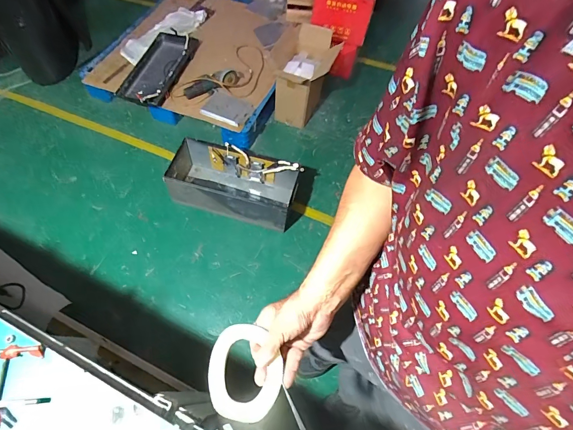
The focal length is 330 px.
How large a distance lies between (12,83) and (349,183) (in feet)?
7.00

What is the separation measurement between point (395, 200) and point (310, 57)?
1.70 m

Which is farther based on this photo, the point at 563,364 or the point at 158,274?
the point at 158,274

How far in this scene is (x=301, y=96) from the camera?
1806 millimetres

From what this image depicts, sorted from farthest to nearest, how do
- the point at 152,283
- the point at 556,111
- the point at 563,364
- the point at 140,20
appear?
the point at 140,20 → the point at 152,283 → the point at 563,364 → the point at 556,111

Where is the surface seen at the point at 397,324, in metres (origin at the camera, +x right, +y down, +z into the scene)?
(0.117, 0.117, 0.368)

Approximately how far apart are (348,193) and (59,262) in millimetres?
1397

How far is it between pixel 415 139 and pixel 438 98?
3.3 centimetres

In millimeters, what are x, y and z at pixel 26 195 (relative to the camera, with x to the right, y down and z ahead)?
(-1275, -97, 1466)

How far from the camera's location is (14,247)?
1.32 metres

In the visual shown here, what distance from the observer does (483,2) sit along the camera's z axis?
186 millimetres

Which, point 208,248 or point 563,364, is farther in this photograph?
point 208,248

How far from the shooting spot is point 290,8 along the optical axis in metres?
2.03

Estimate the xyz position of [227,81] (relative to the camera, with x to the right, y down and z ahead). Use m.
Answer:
(-0.325, -0.720, 1.745)

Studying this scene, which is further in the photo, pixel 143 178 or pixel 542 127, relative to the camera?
pixel 143 178

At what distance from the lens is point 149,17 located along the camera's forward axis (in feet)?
6.06

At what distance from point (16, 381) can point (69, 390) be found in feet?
0.29

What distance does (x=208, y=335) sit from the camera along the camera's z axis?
1.28 m

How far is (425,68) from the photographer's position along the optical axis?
8.78 inches

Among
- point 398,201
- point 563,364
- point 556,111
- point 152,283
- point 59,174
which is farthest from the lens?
point 59,174

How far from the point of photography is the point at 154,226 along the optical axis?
146.9 cm

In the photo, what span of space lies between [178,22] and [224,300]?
1.68 meters

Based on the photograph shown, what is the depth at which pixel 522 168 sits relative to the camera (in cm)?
19.8
